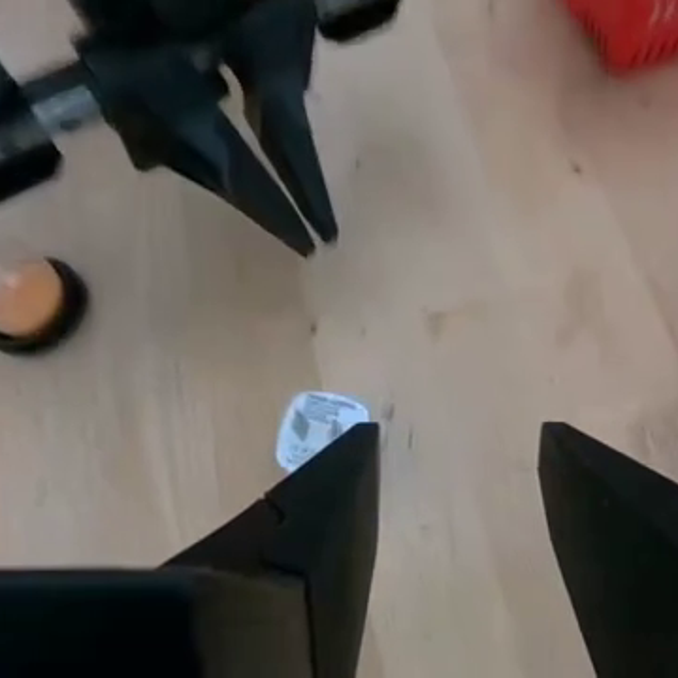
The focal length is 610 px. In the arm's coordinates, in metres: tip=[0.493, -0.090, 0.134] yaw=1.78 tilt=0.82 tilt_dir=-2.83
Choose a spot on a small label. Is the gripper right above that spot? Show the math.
Small label: at (319, 424)
Where the gripper would land: (467, 546)
Error right in the image ≈ -0.048 m
Error up in the image ≈ 0.034 m
Image right, in the arm's axes = (cos(yaw), sin(yaw)) = (cos(1.78), sin(1.78)) = (-0.208, 0.978)
Image up, in the arm's axes = (-sin(yaw), cos(yaw)) = (-0.978, -0.208)
Move = error right × image right + error up × image up = -0.048 × (-0.208, 0.978) + 0.034 × (-0.978, -0.208) = (-0.023, -0.054) m
New position = tip + move = (0.493, -0.090) + (-0.023, -0.054) = (0.470, -0.144) m
Length of the move = √((-0.023)² + (-0.054)²) = 0.059 m
Lined up (within 0.02 m)? 0.059 ≥ 0.02, so no
